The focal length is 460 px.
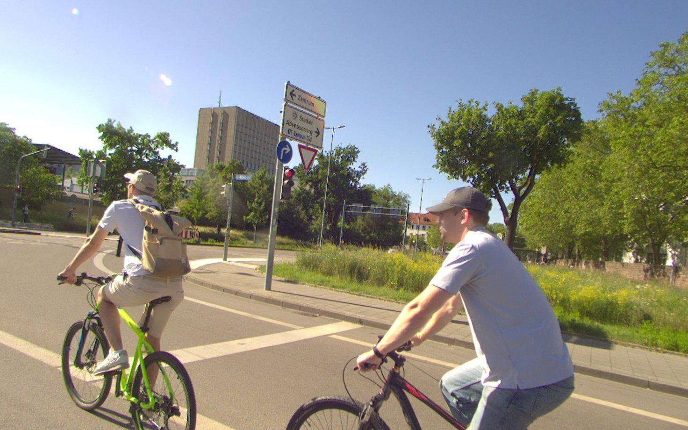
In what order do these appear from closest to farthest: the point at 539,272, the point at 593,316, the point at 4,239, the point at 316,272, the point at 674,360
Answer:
the point at 539,272
the point at 674,360
the point at 593,316
the point at 316,272
the point at 4,239

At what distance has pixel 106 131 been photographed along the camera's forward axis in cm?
4979

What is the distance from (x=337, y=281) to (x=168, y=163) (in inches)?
1759

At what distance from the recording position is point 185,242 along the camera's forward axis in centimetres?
290

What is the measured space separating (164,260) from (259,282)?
11.1 metres

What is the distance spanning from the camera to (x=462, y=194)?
2.13 meters

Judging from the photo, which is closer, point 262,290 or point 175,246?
point 175,246

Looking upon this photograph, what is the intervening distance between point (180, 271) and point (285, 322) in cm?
606

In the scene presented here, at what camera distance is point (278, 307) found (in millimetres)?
10304

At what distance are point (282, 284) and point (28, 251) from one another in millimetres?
8584

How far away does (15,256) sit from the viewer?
13033mm

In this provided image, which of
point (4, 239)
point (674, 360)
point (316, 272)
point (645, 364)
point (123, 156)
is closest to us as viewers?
point (645, 364)

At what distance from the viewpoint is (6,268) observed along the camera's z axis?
414 inches

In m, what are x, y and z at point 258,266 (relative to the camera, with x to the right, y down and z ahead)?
(-3.41, 1.97, 18.10)

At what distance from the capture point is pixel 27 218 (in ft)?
128

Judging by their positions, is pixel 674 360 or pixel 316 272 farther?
pixel 316 272

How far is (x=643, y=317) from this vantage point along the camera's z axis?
11.4 metres

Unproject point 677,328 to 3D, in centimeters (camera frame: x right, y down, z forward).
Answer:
(775, 257, 1101)

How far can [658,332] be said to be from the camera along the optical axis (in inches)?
419

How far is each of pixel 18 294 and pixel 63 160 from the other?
246 feet

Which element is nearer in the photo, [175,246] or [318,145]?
[175,246]

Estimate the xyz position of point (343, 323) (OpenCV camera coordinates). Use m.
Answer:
(-0.03, 2.16, 9.41)

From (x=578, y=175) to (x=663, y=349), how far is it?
33.2 meters
